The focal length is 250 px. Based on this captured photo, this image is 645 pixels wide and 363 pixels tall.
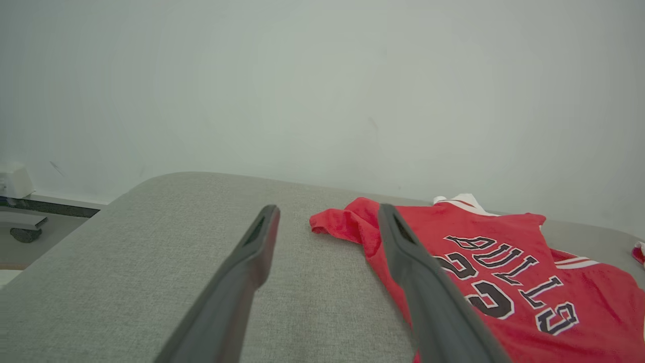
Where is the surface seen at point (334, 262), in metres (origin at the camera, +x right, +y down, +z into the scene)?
(0.014, 0.092, 0.264)

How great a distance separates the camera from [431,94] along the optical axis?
1.980ft

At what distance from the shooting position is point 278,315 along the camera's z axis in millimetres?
206

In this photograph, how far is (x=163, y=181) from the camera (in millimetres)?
391

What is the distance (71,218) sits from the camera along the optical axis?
0.758 metres

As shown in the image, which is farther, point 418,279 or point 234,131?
point 234,131

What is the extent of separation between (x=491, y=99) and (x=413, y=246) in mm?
697

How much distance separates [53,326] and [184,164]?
1.804 feet

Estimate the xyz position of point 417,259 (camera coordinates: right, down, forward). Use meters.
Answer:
(0.029, 0.025, 0.074)

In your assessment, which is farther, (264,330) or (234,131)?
(234,131)

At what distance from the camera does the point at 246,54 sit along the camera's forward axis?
0.556m

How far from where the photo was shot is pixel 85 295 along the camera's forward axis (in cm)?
20.2

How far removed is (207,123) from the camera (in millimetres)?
627

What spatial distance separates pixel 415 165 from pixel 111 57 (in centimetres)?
79.8

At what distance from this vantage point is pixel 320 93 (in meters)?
0.596

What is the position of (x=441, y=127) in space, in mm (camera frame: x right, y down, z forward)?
(312, -128, 641)

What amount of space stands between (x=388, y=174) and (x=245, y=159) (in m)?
0.397

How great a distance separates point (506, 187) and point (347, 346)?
0.763 metres

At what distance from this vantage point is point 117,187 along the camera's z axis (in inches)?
27.96

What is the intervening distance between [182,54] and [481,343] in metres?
0.687

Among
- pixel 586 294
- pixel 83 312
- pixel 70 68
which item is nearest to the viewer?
pixel 83 312

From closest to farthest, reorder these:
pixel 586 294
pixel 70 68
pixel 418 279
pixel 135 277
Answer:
pixel 418 279
pixel 135 277
pixel 586 294
pixel 70 68

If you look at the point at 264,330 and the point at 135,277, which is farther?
the point at 135,277
